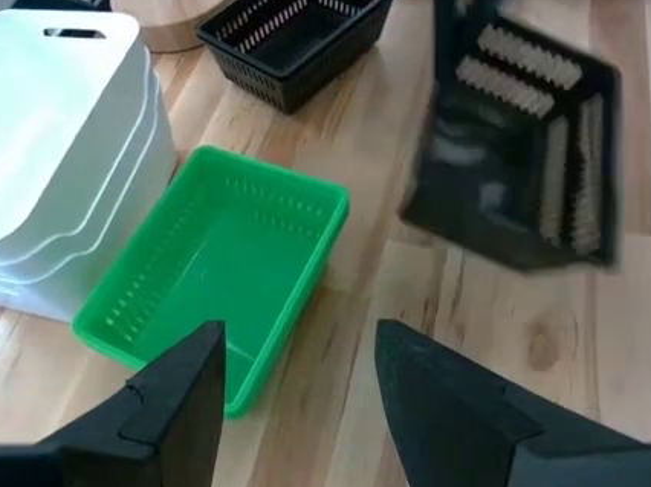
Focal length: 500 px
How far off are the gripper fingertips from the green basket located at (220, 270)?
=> approx. 10.5 inches
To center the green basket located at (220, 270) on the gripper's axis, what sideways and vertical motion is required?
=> 1.7 inches left, then 3.2 inches down
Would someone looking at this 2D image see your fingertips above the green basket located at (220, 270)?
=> no
